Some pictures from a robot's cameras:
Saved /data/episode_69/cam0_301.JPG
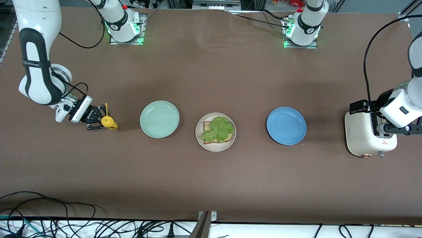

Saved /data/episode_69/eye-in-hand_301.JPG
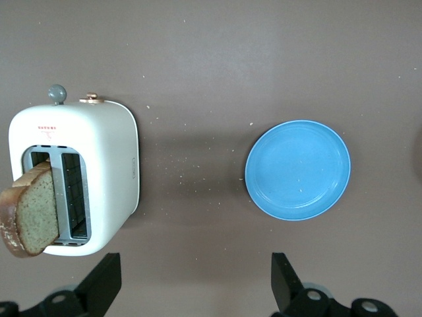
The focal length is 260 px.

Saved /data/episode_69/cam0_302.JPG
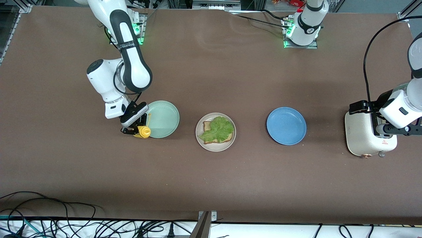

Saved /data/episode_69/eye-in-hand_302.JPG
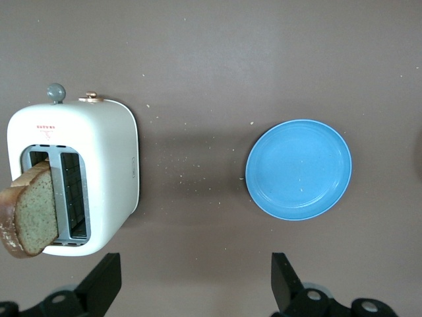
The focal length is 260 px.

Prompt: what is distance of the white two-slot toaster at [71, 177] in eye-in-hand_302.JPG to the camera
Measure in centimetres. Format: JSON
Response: {"estimate_cm": 37.3}

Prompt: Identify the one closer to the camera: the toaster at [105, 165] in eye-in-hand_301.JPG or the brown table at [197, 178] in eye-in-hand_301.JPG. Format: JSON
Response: {"estimate": "toaster"}

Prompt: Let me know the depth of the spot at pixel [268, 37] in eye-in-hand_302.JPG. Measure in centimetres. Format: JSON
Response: {"estimate_cm": 44.3}

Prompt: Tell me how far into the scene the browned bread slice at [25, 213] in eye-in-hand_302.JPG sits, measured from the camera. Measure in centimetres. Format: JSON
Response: {"estimate_cm": 30.4}

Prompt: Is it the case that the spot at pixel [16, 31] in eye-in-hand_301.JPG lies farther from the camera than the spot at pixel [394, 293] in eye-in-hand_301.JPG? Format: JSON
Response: {"estimate": false}

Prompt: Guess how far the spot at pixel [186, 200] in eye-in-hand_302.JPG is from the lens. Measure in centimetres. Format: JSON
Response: {"estimate_cm": 52.4}

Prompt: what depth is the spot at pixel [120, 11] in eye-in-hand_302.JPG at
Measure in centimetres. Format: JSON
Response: {"estimate_cm": 43.7}

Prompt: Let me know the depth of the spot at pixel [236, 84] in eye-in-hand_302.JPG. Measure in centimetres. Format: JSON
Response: {"estimate_cm": 46.4}

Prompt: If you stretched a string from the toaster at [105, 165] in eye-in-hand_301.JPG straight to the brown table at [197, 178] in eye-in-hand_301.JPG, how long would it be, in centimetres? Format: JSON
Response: {"estimate_cm": 20.0}

